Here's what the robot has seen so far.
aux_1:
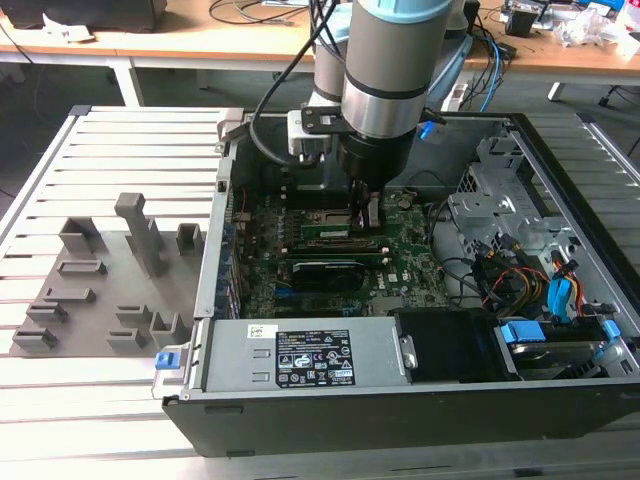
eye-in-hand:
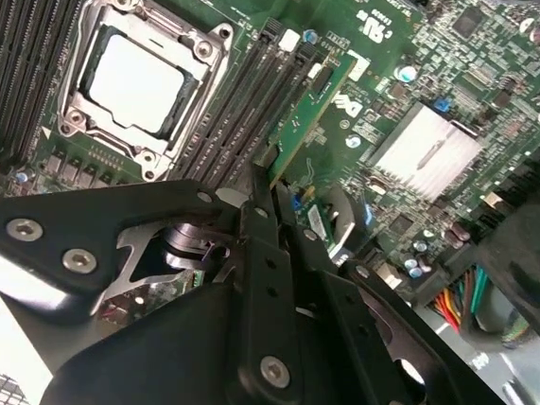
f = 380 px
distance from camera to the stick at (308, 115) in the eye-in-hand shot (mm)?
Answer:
roughly 156 mm
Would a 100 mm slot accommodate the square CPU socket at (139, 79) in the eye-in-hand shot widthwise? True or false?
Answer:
true
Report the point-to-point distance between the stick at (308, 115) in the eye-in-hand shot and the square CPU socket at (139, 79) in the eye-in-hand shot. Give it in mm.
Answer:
roughly 98 mm
